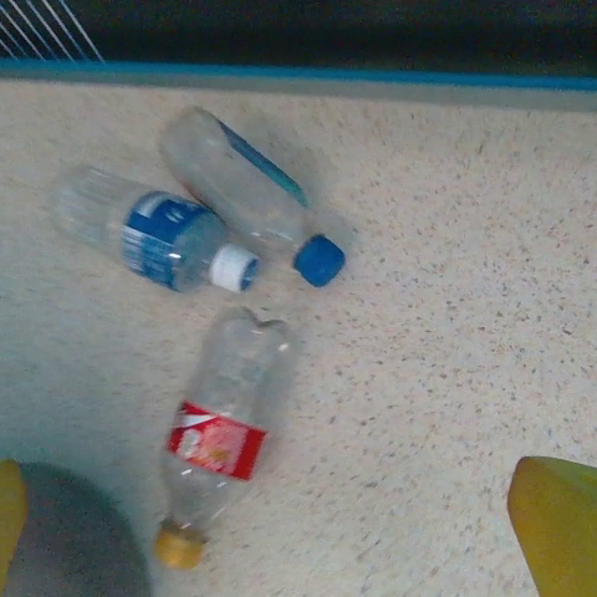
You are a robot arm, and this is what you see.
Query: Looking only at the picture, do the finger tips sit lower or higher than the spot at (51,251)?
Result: lower
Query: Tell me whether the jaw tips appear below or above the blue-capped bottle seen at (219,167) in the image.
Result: below
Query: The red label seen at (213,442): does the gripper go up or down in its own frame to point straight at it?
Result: down
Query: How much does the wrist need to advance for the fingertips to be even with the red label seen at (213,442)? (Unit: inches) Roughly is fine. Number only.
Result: 6
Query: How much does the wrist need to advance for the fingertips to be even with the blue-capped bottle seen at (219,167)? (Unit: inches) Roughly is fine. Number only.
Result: 11
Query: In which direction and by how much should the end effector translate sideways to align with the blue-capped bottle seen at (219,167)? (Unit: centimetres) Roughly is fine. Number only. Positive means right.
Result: -3
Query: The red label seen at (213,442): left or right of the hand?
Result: left
